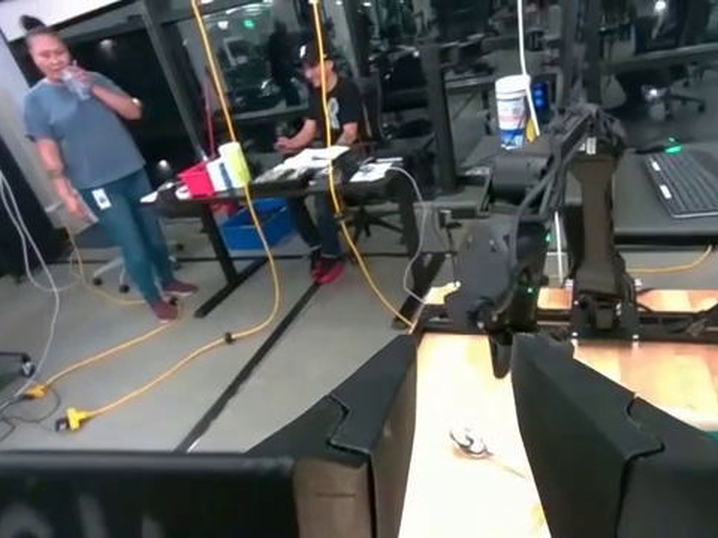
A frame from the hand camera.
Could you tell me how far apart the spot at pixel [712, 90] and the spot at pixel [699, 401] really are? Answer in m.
3.86
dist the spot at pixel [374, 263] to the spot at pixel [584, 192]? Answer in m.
2.57
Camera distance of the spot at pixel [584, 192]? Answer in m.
0.72
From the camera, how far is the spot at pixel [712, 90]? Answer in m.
3.46
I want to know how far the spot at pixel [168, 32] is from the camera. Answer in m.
4.02
